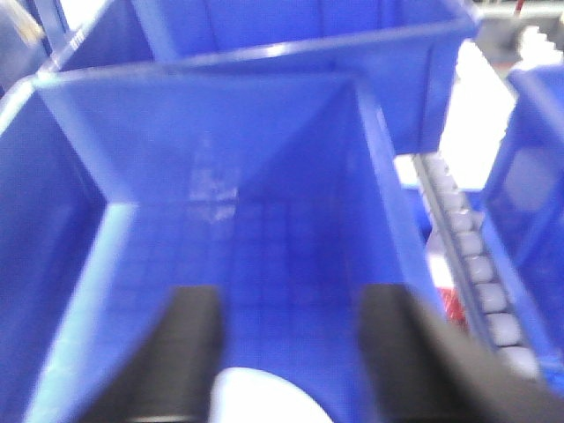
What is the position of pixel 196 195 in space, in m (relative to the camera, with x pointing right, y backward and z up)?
(-0.107, -0.551, 0.003)

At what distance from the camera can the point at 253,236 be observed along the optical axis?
51.7cm

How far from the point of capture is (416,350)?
0.294ft

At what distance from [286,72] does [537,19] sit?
0.895 m

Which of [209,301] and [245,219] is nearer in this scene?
[209,301]

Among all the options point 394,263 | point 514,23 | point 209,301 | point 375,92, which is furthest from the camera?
point 514,23

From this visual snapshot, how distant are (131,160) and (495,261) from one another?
437 millimetres

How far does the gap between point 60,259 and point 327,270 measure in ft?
0.944

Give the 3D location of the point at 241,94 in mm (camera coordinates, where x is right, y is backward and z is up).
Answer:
(-42, -472, 111)

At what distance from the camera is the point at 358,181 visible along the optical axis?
0.423m

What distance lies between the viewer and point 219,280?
472 millimetres

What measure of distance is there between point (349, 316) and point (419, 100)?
27.2cm

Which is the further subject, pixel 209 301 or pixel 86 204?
pixel 86 204

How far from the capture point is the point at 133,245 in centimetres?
51.1

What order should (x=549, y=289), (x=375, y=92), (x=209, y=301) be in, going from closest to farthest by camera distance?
(x=209, y=301) → (x=549, y=289) → (x=375, y=92)

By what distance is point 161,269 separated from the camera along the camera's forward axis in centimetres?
48.5

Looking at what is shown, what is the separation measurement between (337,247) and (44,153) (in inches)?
12.88

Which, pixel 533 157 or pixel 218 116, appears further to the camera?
pixel 218 116

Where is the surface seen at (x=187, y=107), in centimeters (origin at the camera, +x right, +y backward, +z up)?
(-10.2, -47.8, 9.9)

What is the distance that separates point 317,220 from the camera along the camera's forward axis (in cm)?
53.2

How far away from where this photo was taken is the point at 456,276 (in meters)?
0.504

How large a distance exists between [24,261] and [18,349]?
78 mm

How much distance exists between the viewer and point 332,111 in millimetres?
489
